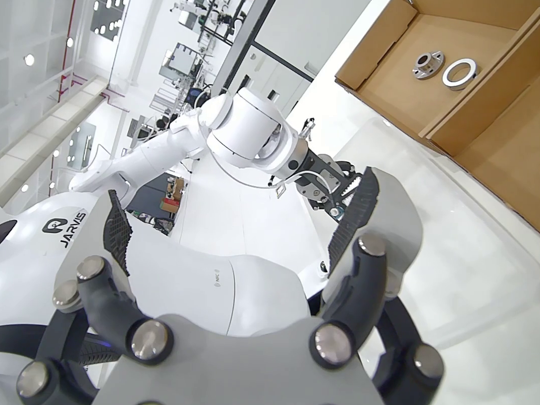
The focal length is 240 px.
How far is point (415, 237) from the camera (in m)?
0.074
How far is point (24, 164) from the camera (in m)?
4.515
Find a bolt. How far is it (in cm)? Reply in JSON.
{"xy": [33, 379], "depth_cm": 5.6}
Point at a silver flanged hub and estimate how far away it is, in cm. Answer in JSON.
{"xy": [428, 64], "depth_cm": 41.4}
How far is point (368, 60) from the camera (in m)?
0.550
